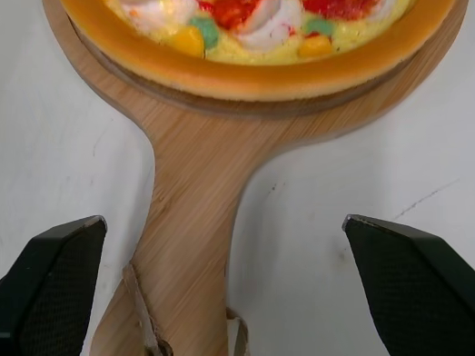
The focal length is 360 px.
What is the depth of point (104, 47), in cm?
12.9
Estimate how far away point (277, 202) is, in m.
0.14
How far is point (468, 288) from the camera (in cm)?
6.3
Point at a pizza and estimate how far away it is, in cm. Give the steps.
Location: (223, 18)
Opposite edges: (123, 19), (398, 19)
Apparent span = 398 - 123 = 275 px
Real span ≈ 10.1 cm
Distance = focal length · real span / apparent span = 360 · 10.1 / 275 = 13.2 cm
